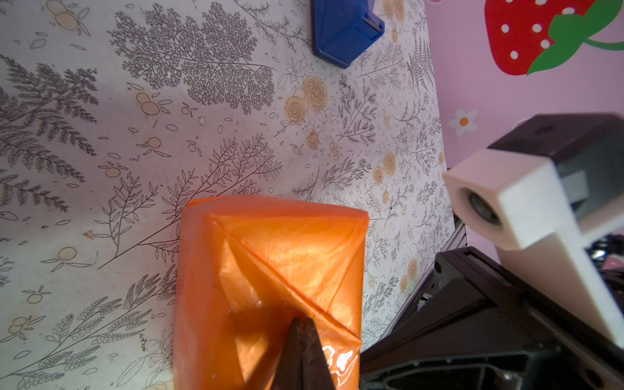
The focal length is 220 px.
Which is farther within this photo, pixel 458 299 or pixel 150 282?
pixel 150 282

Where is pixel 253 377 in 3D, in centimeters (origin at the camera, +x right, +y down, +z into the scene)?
(-1.9, 6.1, 8.2)

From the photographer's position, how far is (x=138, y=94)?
0.164m

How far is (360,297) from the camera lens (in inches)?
4.61

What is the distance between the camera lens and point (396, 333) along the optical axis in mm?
123

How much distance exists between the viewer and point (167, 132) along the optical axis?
17.6 cm

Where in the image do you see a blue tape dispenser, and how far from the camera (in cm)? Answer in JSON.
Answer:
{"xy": [344, 30], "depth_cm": 23.6}

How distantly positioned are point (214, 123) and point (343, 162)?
0.570 ft

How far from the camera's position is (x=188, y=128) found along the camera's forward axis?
185mm

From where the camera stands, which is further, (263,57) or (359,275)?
(263,57)

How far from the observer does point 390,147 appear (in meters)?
0.380

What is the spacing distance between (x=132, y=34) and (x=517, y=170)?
0.798ft

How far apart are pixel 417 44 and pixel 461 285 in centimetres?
48.4

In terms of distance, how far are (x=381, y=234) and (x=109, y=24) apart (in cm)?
37.8

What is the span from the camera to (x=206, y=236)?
0.079 metres

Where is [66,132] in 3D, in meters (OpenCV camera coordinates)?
(-0.153, -0.044, 0.141)

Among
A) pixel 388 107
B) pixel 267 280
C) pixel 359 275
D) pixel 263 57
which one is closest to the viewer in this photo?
pixel 267 280

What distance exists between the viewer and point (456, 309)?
0.118m
